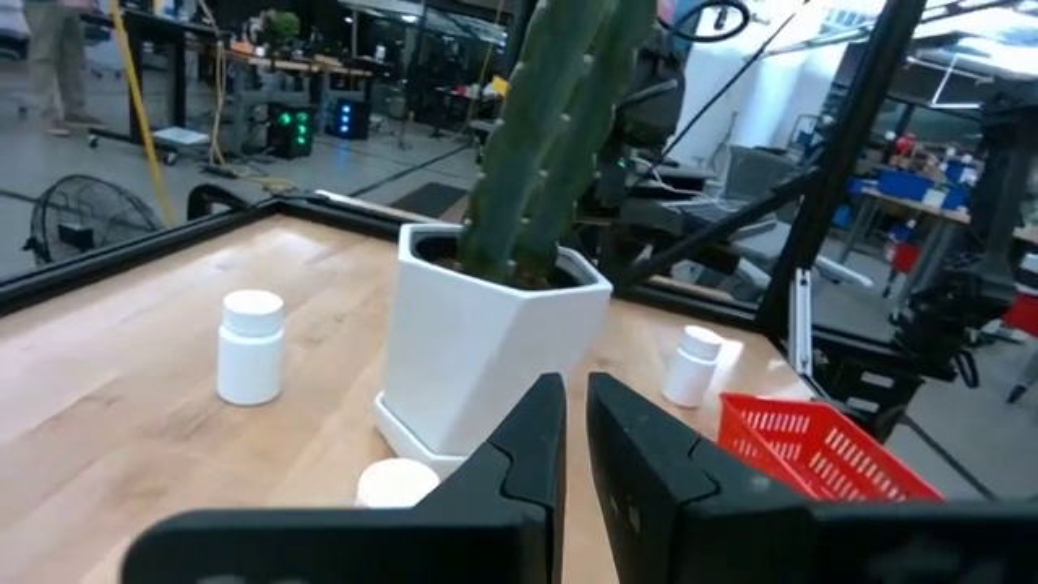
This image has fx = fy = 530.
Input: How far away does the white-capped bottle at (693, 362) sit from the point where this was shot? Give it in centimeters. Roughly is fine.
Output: 49 centimeters
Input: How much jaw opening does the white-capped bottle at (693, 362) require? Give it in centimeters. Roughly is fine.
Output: 4 centimeters
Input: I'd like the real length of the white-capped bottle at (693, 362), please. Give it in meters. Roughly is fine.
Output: 0.08 meters
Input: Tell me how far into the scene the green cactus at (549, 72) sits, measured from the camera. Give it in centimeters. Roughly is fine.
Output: 27 centimeters
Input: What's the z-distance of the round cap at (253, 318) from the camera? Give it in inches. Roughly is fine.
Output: 13 inches
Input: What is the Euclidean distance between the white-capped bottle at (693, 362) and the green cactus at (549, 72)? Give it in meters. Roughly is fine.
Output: 0.31 meters
